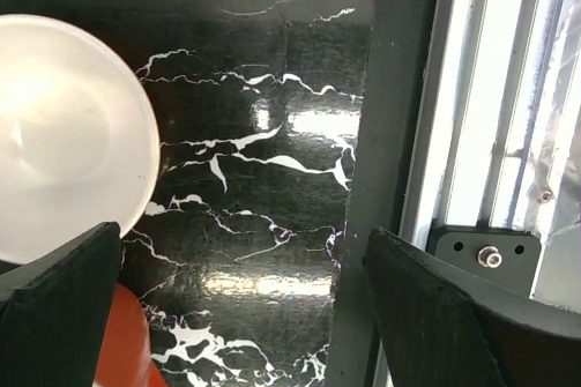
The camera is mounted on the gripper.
> Going by the image alone, is the white plate located at x=29, y=135 on the right or the left of the orange mug?
left
> Within the camera frame, is the orange mug situated up or down from the white plate located at x=29, y=135?
down
